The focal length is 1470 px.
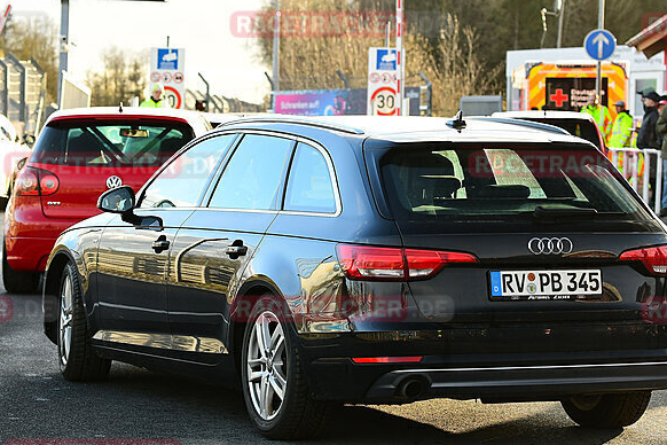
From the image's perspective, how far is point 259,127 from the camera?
7249 mm

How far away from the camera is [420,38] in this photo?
6894 centimetres

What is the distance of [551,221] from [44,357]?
13.3 ft

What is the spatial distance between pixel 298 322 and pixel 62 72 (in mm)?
31853

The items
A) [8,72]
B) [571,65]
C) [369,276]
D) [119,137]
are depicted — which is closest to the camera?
[369,276]

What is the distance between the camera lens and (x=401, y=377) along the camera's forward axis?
5.90 meters

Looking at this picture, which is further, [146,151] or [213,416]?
[146,151]

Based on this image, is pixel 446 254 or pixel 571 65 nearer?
pixel 446 254

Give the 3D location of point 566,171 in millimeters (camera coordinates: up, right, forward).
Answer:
(227, 1040, 6525)

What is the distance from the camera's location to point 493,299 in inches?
235

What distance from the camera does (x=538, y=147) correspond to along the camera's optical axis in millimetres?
6481

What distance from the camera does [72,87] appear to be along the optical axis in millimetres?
32613

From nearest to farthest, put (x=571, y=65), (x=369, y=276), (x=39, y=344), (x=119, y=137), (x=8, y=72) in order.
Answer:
1. (x=369, y=276)
2. (x=39, y=344)
3. (x=119, y=137)
4. (x=571, y=65)
5. (x=8, y=72)

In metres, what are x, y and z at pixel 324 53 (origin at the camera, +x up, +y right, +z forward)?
(7.93, -0.40, 68.61)

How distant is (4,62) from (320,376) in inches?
1495

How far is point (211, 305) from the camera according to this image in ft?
22.7

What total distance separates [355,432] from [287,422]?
52 cm

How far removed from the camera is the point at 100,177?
1167cm

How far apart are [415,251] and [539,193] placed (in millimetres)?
774

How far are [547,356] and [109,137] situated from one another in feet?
20.8

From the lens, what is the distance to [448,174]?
6.33m

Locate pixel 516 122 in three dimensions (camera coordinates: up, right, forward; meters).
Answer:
(0.49, 0.90, 7.18)

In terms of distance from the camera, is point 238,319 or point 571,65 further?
point 571,65
